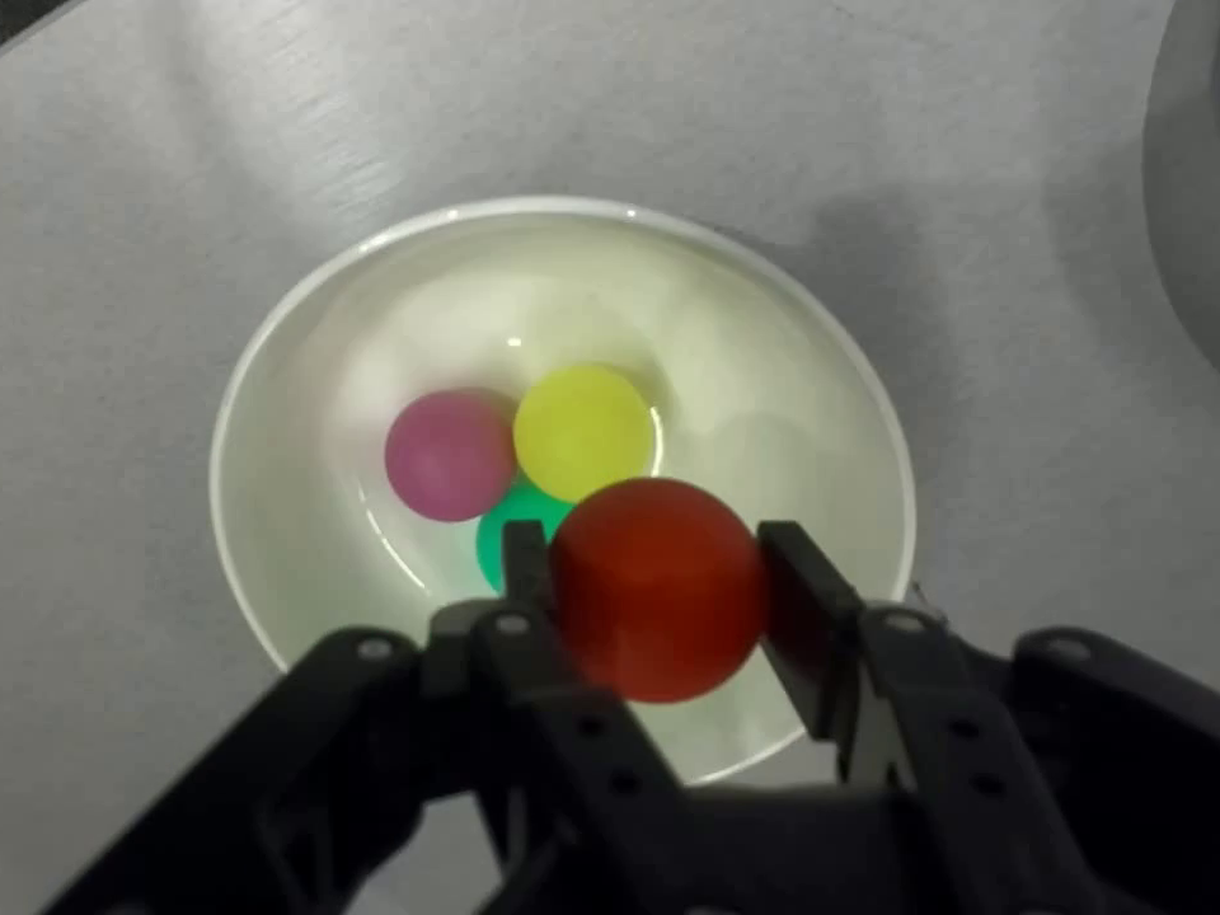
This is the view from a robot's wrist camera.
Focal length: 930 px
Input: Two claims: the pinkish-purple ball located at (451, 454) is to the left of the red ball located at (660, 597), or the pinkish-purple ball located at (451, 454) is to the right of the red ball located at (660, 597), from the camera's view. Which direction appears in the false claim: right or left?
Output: right
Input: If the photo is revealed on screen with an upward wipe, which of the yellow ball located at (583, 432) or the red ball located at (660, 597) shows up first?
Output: the red ball
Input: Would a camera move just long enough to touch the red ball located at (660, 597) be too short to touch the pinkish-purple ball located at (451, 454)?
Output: yes
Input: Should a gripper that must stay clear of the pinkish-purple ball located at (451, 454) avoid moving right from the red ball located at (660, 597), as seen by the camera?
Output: no
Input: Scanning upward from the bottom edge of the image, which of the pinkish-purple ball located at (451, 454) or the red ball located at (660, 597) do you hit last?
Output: the pinkish-purple ball
